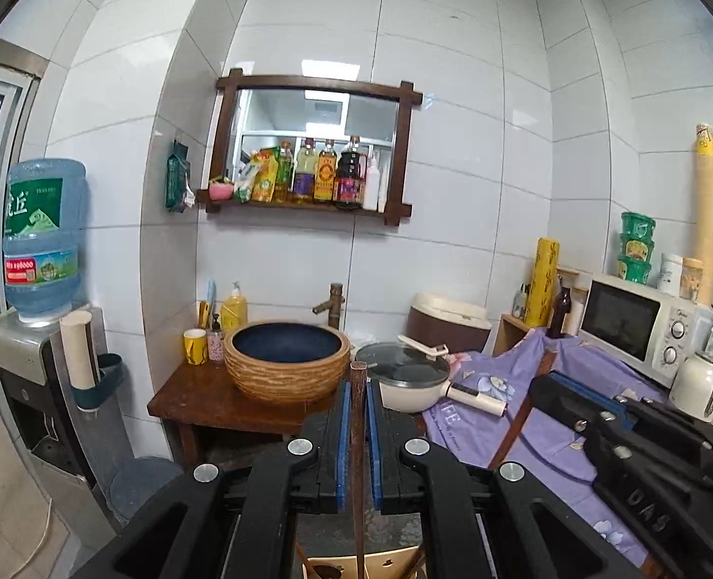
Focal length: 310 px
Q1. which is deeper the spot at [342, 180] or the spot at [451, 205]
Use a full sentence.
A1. Between the spot at [342, 180] and the spot at [451, 205], the one lying at greater depth is the spot at [451, 205].

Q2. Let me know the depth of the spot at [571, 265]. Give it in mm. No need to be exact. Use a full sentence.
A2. The spot at [571, 265] appears at a camera distance of 1053 millimeters.

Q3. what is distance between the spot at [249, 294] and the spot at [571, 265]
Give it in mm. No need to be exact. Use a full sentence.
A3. Taking depth into account, the spot at [249, 294] and the spot at [571, 265] are 1314 millimeters apart.

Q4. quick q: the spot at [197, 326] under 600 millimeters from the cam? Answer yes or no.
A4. no

